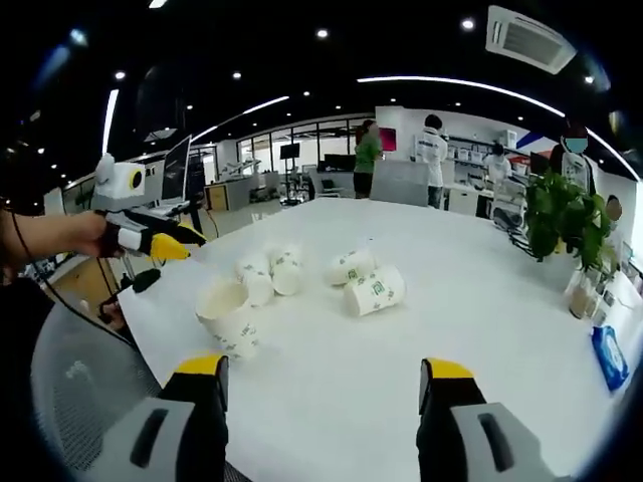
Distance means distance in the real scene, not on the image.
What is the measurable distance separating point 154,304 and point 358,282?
0.43 metres

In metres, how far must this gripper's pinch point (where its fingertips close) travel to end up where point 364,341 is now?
0.16

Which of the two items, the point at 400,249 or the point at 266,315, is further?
the point at 400,249

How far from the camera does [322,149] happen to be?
4980 mm

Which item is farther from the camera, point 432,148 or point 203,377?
point 432,148

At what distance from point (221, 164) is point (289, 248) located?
5.80 m

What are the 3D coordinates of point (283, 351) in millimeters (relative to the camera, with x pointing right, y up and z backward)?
(-53, -127, -263)

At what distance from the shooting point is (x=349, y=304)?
0.33m

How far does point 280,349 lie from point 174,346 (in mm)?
180

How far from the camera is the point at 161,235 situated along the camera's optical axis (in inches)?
7.20

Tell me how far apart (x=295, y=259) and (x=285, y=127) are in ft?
18.73

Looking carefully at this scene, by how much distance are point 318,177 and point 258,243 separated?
2300 millimetres

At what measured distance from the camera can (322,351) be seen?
0.26 metres

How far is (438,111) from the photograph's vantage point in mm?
3457

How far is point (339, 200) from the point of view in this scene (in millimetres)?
1215

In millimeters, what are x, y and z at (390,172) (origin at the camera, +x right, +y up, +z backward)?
(527, 675, -1500)

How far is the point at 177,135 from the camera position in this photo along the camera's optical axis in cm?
371.9

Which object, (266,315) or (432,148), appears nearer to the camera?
(266,315)

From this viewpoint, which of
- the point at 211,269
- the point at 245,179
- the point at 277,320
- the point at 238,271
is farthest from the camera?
the point at 245,179

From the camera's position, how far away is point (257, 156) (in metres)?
5.04

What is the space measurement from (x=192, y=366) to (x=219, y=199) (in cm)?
533.9

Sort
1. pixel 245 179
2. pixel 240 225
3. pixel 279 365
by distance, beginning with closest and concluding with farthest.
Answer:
pixel 279 365 < pixel 240 225 < pixel 245 179

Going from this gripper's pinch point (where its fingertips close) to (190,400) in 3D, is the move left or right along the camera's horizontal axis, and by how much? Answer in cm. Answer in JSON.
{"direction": "left", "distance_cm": 6.3}

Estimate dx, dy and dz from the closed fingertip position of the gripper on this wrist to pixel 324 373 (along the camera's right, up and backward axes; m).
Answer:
(-0.010, -0.084, -0.102)

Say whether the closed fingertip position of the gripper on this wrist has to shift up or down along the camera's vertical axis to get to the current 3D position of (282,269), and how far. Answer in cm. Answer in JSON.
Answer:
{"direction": "up", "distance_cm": 3.6}

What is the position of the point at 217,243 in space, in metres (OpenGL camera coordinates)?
(-0.363, 0.051, -0.665)

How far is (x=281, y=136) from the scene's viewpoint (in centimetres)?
487.9
